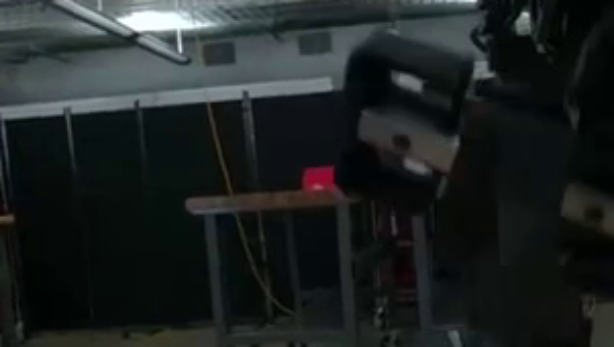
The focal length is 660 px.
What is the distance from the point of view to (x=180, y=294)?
189.36 inches

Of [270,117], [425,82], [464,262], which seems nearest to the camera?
[464,262]

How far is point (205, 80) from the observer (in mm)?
5500

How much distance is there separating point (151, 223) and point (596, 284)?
490.2 centimetres

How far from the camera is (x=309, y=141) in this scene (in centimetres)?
479.4

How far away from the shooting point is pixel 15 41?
218.99 inches

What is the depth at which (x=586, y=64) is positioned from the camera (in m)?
0.183

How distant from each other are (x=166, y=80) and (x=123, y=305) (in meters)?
1.782

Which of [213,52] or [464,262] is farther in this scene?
[213,52]

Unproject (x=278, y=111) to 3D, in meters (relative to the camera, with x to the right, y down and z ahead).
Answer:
(-0.187, -0.437, 4.909)

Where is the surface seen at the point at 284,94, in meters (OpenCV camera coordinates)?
(-0.143, -0.555, 4.928)

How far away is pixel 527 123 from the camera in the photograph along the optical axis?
16.6 centimetres

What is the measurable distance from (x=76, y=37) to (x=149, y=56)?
0.556 m

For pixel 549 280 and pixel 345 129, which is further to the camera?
pixel 345 129

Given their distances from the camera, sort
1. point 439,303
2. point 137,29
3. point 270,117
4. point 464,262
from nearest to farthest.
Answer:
point 464,262 → point 439,303 → point 270,117 → point 137,29

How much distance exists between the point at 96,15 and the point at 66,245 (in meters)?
1.719

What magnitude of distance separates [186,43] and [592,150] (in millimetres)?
5564

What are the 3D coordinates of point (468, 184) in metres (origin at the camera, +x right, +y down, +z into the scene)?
(0.044, 0.003, 0.176)

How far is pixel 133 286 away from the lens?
192.53 inches

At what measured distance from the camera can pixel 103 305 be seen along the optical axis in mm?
4912

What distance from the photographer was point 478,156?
0.562 feet

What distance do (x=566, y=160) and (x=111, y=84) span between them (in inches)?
222.54
